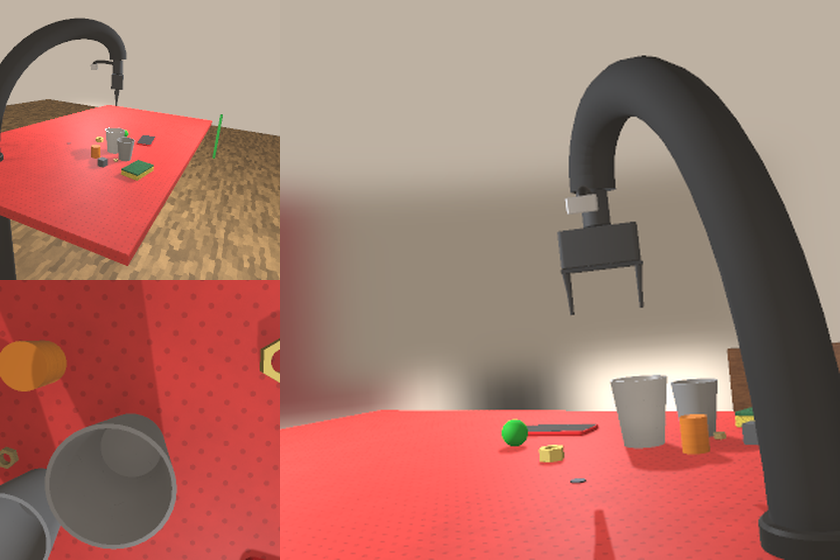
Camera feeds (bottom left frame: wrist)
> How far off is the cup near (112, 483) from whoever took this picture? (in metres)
~0.340 m.
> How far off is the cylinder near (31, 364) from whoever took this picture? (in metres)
~0.301 m.
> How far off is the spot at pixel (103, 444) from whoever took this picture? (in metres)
~0.353 m.
